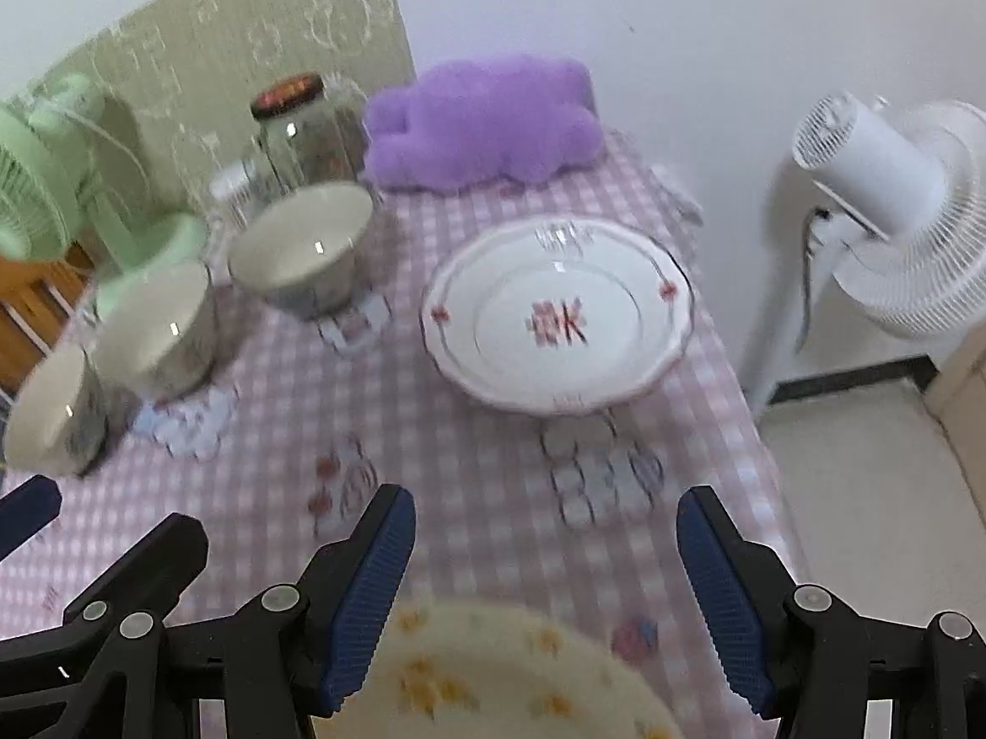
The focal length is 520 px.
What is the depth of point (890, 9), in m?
0.412
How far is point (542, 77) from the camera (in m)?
0.425
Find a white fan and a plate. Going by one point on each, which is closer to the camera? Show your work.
White fan: at (929, 232), depth ≈ 40.5 cm
Plate: at (550, 316), depth ≈ 36.0 cm
Comparison: 36.0 < 40.5
Closer: plate
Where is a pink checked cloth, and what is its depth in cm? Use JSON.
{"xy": [555, 517], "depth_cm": 27.7}
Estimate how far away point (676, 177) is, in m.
0.603
